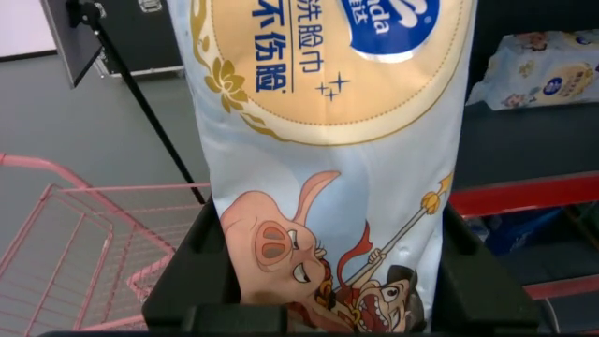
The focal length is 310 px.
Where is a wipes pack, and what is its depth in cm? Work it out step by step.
Position in the image: (544, 64)
Endpoints: (529, 32), (536, 106)
Span in the image = √((536 - 529)² + (106 - 32)²) = 74 px
Actual span ≈ 11.9 cm
Depth = focal length · actual span / span in the image = 310 · 11.9 / 74 = 49.9 cm
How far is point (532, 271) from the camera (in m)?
0.76
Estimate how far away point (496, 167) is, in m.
0.45
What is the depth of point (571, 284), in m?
0.76
